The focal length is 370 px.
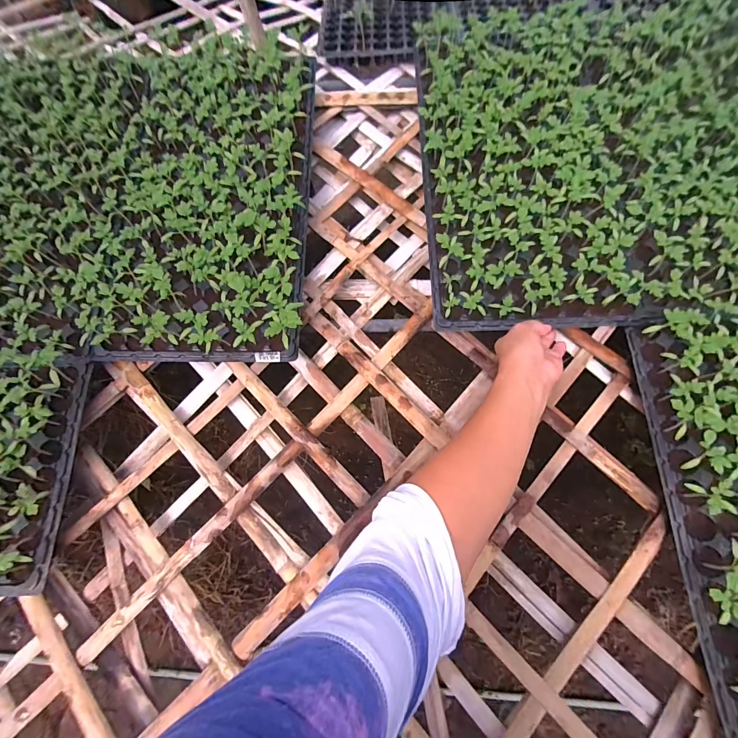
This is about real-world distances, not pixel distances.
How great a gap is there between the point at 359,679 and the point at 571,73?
0.884 meters

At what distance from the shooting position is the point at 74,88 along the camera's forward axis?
2.231ft

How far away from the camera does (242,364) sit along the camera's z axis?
589 millimetres

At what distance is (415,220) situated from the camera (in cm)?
67.1

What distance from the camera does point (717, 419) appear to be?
0.432 meters

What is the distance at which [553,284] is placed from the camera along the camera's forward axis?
0.528m

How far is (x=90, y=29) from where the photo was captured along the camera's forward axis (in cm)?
106.1

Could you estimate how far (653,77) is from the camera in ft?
2.154

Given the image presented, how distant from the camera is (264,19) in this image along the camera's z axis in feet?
3.495

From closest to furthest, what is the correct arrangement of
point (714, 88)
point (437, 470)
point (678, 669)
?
point (437, 470), point (678, 669), point (714, 88)

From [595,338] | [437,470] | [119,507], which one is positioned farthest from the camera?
[595,338]

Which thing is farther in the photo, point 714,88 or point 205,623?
point 714,88

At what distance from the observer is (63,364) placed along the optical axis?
0.551 m

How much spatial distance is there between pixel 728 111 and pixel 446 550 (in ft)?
2.821

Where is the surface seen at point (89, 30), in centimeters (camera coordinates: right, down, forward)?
(-80.1, -97.1, 105.8)

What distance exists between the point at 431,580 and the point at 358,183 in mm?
668

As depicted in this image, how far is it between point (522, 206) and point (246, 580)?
1.313 m

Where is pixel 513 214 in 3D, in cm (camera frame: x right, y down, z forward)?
(22.1, -23.6, 56.4)

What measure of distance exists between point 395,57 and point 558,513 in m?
1.465

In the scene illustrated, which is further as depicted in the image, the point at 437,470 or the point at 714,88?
the point at 714,88

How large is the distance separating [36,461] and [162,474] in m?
0.892

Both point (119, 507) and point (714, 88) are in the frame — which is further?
point (714, 88)

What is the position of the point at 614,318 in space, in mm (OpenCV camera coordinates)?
(366, -75, 552)
